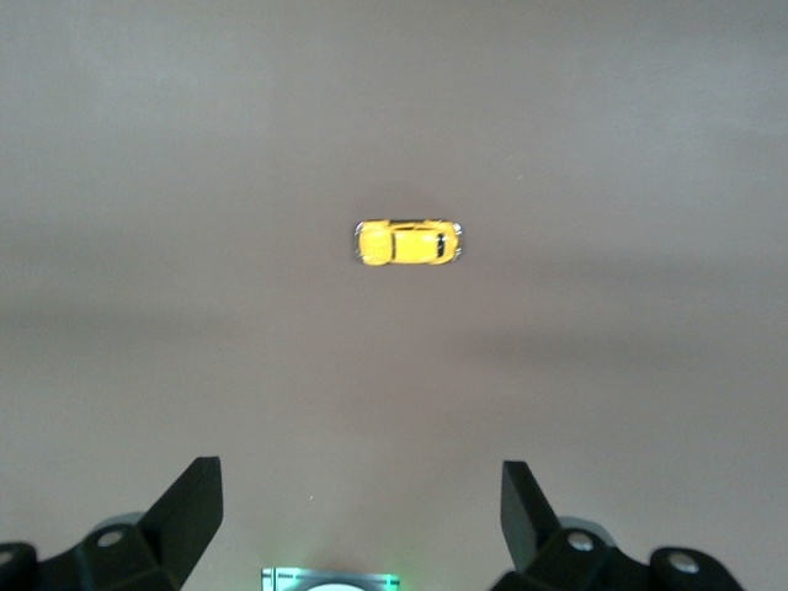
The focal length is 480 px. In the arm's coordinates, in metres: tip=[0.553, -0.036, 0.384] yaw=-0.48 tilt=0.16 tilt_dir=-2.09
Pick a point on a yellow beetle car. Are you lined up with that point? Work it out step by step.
Yellow beetle car: at (384, 240)
Where the gripper would land: (385, 260)
Error right in the image ≈ 0.000 m
Error up in the image ≈ 0.022 m
Image right, in the arm's axes = (cos(yaw), sin(yaw)) = (cos(-0.48), sin(-0.48)) = (0.887, -0.462)
Image up, in the arm's axes = (-sin(yaw), cos(yaw)) = (0.462, 0.887)
Move = error right × image right + error up × image up = 0.000 × (0.887, -0.462) + 0.022 × (0.462, 0.887) = (0.010, 0.020) m
Target = tip + move = (0.553, -0.036) + (0.010, 0.020) = (0.563, -0.016) m
Distance to move = √(0.010² + 0.020²) = 0.022 m
Lined up (within 0.02 m)? 0.022 ≥ 0.02, so no
